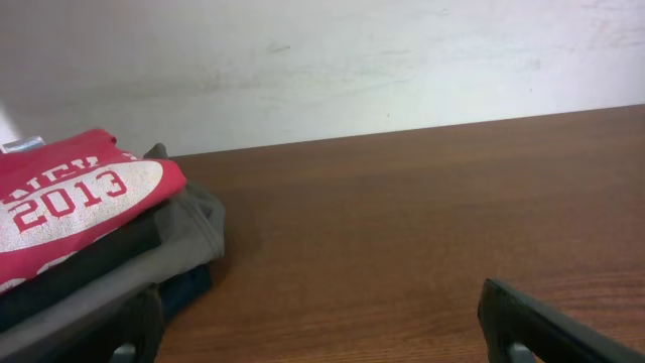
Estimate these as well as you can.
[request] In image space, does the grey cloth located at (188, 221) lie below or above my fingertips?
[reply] above
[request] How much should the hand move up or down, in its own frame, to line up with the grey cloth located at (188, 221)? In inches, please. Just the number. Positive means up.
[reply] -4.2
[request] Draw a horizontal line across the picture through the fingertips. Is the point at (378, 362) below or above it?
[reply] below
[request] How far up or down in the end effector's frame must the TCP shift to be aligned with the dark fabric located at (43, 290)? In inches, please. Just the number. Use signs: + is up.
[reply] -4.3
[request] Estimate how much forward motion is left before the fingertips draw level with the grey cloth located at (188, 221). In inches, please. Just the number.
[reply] 8.1
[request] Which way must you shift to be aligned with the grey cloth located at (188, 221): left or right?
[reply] left
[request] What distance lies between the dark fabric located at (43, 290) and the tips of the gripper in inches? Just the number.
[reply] 10.4
